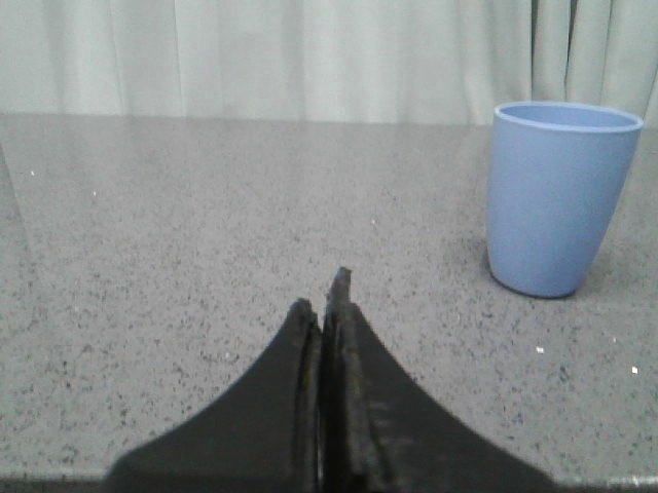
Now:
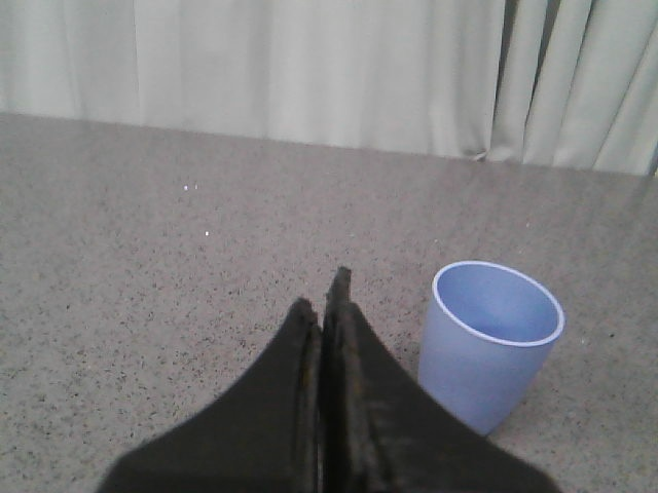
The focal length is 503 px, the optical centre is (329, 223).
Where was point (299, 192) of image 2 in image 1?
[341, 148]
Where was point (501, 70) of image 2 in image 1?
[533, 28]
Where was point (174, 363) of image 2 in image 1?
[229, 250]
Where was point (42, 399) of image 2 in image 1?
[96, 274]
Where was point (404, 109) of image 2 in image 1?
[439, 78]
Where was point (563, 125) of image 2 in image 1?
[605, 82]
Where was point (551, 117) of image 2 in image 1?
[591, 74]
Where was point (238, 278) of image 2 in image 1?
[287, 199]
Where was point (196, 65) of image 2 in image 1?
[234, 50]
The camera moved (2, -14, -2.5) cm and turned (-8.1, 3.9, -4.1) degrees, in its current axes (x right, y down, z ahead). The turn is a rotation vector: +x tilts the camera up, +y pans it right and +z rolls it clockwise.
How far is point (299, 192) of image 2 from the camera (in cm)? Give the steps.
In image 1: (341, 148)
Lens distortion: small
With the camera's turn undone = (341, 148) rotated by (8.1, -3.9, 4.1) degrees = (315, 73)
Shift in y = 73 - 192 = -119 px
Pixels from centre = 73 - 223 = -150 px
Depth = (focal length · move down - pixels from centre · move ahead) / shift = (503 · (-14) - (-150) · (-2.5)) / (-119) = (-7042 - 375) / (-119) = -7417 / (-119) = 62.3 cm
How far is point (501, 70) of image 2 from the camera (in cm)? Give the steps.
In image 1: (533, 28)
Lens distortion: small
With the camera's turn undone = (533, 28) rotated by (8.1, -3.9, 4.1) degrees = (522, -37)
Shift in y = -37 - 70 = -107 px
Pixels from centre = -37 - 223 = -260 px
Depth = (focal length · move down - pixels from centre · move ahead) / shift = (503 · (-14) - (-260) · (-2.5)) / (-107) = (-7042 - 650) / (-107) = -7692 / (-107) = 71.9 cm
